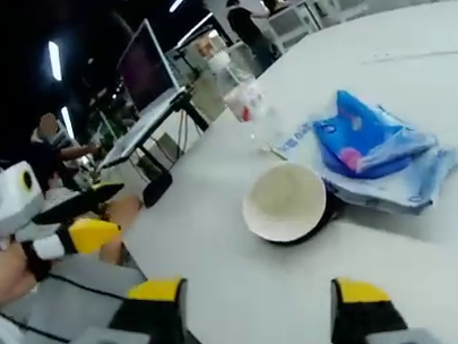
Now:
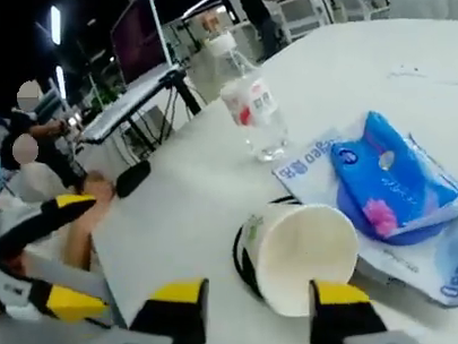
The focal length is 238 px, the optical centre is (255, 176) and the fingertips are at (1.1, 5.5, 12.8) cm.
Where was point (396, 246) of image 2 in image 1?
[371, 178]
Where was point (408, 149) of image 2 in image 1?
[370, 110]
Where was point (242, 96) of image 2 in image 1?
[241, 99]
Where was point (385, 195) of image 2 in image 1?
[357, 146]
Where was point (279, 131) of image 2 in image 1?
[276, 126]
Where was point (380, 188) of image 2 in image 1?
[353, 143]
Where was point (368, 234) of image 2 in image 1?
[347, 175]
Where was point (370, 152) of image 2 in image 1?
[345, 122]
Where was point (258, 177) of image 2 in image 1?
[262, 162]
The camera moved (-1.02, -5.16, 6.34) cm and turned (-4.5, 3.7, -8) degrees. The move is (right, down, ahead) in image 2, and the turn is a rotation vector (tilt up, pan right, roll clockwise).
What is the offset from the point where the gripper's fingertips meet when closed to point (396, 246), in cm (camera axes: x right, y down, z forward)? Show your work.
Same point in image 1: (371, 178)
Lens distortion: too large to triangulate
Depth by eye ≈ 15.0 cm
Right of the camera ≈ 10.6 cm
Down from the camera ≈ 5.2 cm
From the fingertips = (right, down, depth) − fingertips = (10.6, 5.2, 15.0) − (1.1, 5.5, 12.8) = (9.5, -0.3, 2.2) cm
Would closing now pinch that exact spot? no
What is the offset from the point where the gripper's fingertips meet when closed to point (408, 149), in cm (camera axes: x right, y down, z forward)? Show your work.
Same point in image 1: (370, 110)
Lens distortion: too large to triangulate
Depth by eye ≈ 17.4 cm
Right of the camera ≈ 13.3 cm
Down from the camera ≈ -2.3 cm
From the fingertips = (right, down, depth) − fingertips = (13.3, -2.3, 17.4) − (1.1, 5.5, 12.8) = (12.2, -7.8, 4.6) cm
Would closing now pinch that exact spot? no
